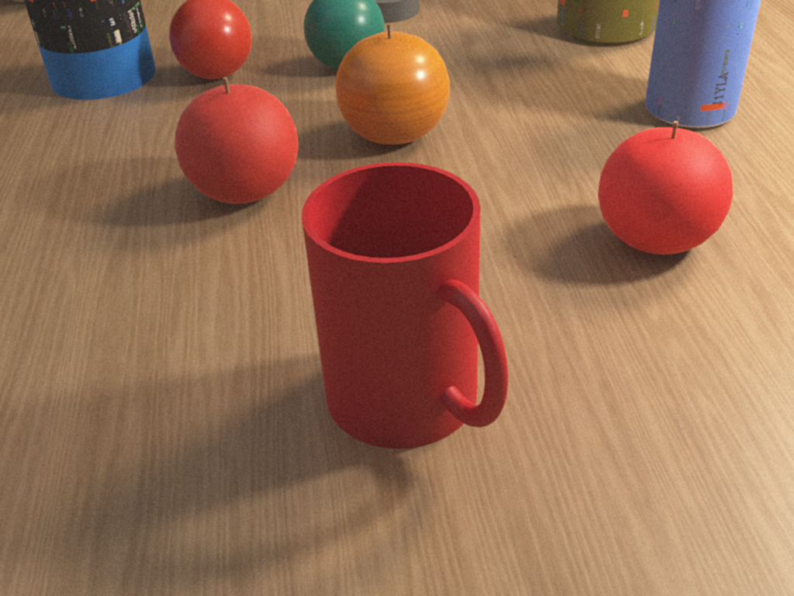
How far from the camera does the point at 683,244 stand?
509 mm

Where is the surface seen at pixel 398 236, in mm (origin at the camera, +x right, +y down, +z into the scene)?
(1, -30, 441)

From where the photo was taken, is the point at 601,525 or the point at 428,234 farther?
the point at 428,234

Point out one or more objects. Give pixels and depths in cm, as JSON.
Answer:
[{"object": "ball", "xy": [210, 37], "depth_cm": 70.5}]

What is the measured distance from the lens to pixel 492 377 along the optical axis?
368 millimetres

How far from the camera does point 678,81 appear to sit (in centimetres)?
63.0

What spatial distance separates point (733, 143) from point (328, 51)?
318 mm

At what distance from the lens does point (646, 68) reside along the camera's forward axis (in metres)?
0.731

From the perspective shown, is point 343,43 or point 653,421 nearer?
point 653,421

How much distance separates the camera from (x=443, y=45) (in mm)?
783

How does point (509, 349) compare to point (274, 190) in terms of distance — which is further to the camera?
point (274, 190)

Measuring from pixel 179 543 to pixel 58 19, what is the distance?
0.468m

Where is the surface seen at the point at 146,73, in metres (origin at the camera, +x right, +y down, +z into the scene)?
(-0.210, -0.188, 0.748)

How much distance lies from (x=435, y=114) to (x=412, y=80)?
33 mm

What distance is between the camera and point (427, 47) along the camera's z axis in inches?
24.37

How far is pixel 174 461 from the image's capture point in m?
0.430

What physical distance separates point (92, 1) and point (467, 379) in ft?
1.502

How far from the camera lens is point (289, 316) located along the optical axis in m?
0.509
